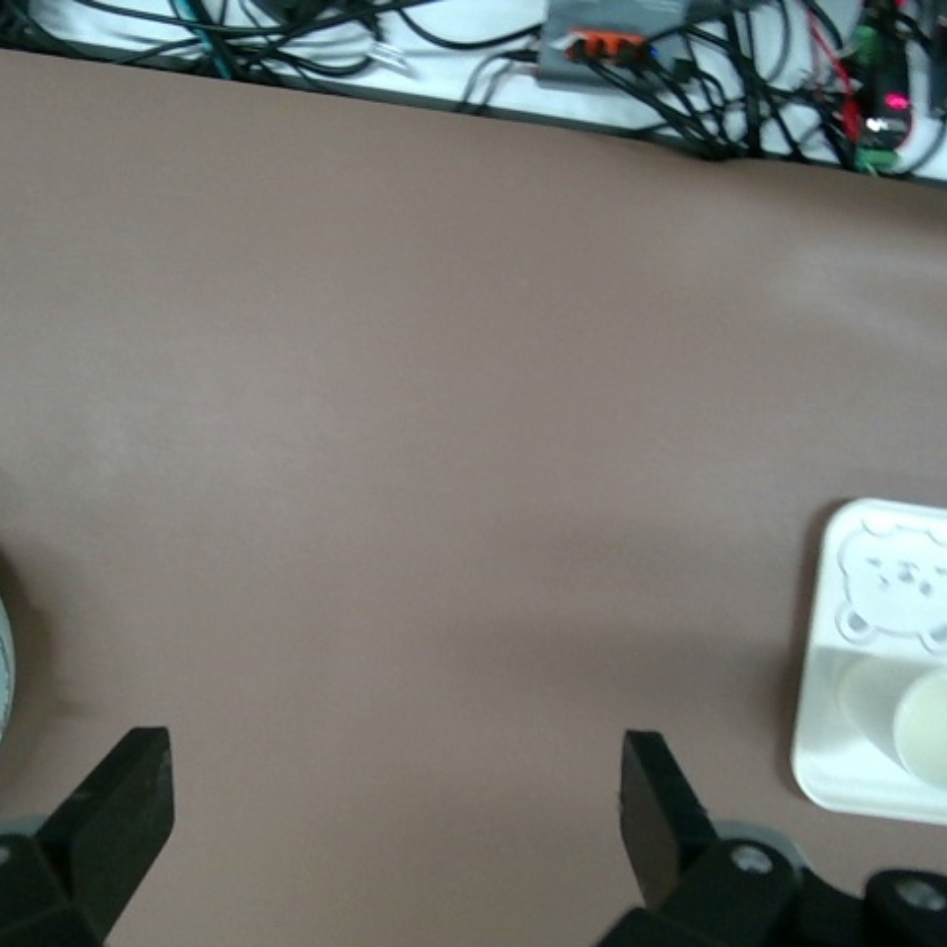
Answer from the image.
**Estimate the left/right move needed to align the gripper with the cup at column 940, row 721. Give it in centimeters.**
31.2 centimeters right, approximately.

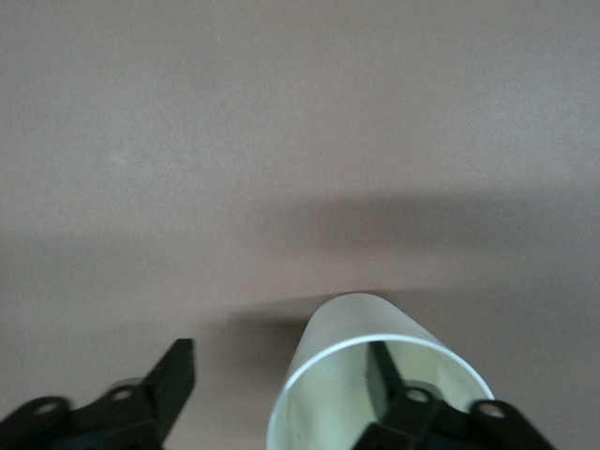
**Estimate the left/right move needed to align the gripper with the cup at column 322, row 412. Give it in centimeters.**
2.0 centimeters right, approximately.

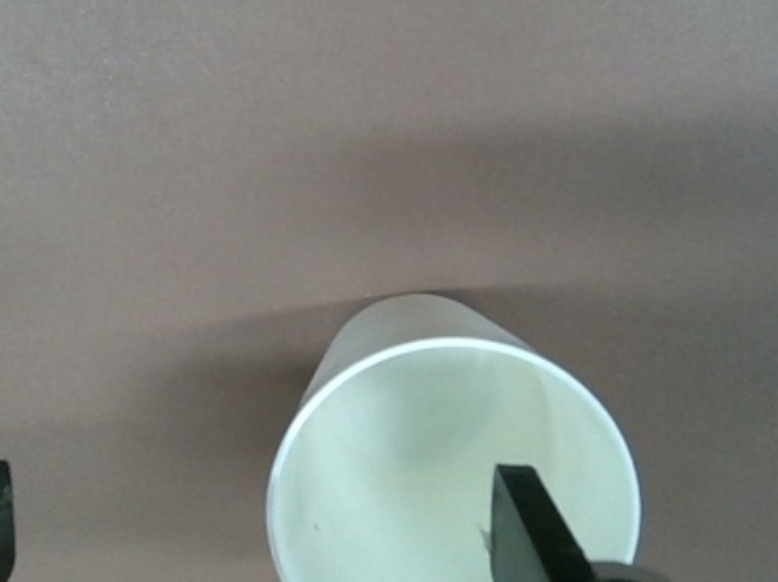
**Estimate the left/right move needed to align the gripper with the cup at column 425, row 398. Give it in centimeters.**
4.8 centimeters right, approximately.

